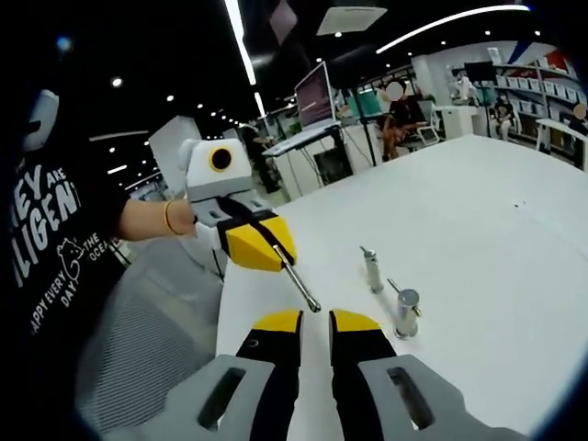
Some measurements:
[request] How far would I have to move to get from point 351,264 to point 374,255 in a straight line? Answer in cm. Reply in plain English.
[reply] Between point 351,264 and point 374,255, the distance is 9.4 cm.
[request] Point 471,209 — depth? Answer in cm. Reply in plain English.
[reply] Point 471,209 sits 27.0 cm from the camera.
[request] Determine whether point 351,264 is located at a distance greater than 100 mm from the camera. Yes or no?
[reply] yes
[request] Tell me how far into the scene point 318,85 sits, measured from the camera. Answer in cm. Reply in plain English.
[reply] Relative to the camera, point 318,85 sits at a depth of 60.4 cm.
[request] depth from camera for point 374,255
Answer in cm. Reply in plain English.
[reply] From where the picture was taken, point 374,255 is about 20.1 cm away.
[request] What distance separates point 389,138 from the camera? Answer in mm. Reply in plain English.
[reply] From the lens, point 389,138 is about 2033 mm away.
